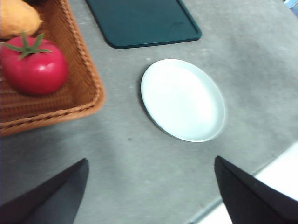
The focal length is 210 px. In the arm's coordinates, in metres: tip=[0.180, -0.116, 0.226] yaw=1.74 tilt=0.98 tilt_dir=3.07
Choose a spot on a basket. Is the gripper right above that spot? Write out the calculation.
Basket: pixel (84, 93)
Where the gripper would land: (102, 214)
Offset right in the picture ≈ -0.054 m
Offset up in the picture ≈ 0.155 m
Picture right, in the arm's axes = (cos(yaw), sin(yaw)) = (cos(1.74), sin(1.74)) = (-0.168, 0.986)
Picture up, in the arm's axes = (-sin(yaw), cos(yaw)) = (-0.986, -0.168)
Move = offset right · picture right + offset up · picture up = -0.054 · (-0.168, 0.986) + 0.155 · (-0.986, -0.168) = (-0.144, -0.079) m
Goal = tip + move = (0.180, -0.116) + (-0.144, -0.079) = (0.036, -0.195) m
Length of the move = √((-0.144)² + (-0.079)²) = 0.164 m
Lined up (within 0.02 m)? 0.164 ≥ 0.02, so no
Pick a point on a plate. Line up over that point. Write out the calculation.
Plate: pixel (184, 99)
Where the gripper would land: (102, 214)
Offset right in the picture ≈ 0.137 m
Offset up in the picture ≈ 0.216 m
Picture right, in the arm's axes = (cos(yaw), sin(yaw)) = (cos(1.74), sin(1.74)) = (-0.168, 0.986)
Picture up, in the arm's axes = (-sin(yaw), cos(yaw)) = (-0.986, -0.168)
Move = offset right · picture right + offset up · picture up = 0.137 · (-0.168, 0.986) + 0.216 · (-0.986, -0.168) = (-0.236, 0.099) m
Goal = tip + move = (0.180, -0.116) + (-0.236, 0.099) = (-0.056, -0.017) m
Length of the move = √((-0.236)² + 0.099²) = 0.256 m
Lined up to begin with (within 0.02 m)? 0.256 ≥ 0.02, so no
